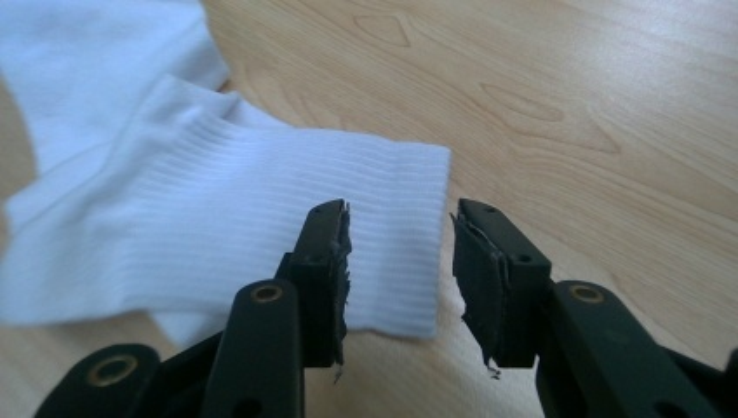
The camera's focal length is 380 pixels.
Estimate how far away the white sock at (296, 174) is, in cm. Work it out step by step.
Actual size ≈ 15.6 cm
Edges: (39, 174), (448, 174)
Apparent size = 448 − 39 = 409 px
Depth = focal length × actual size / apparent size = 380 × 15.6 / 409 = 14.5 cm
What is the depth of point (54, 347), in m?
0.130
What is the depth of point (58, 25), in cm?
14.6
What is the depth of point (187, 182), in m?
0.141
